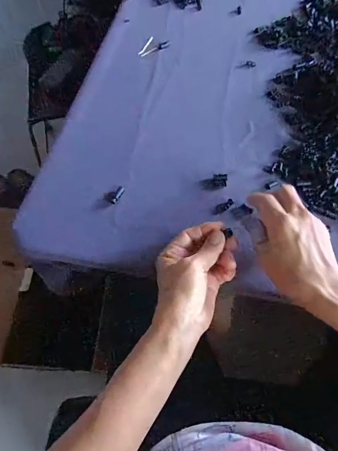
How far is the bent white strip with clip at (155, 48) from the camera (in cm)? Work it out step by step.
Opposite edges: (137, 54), (169, 41)
Physical span ≈ 6.0 cm
Span in pixels = √((169 - 137)² + (54 - 41)²) = 35 px
Focal length ≈ 320 px
Depth = focal length · physical span / span in pixels = 320 · 6.0 / 35 = 54.9 cm
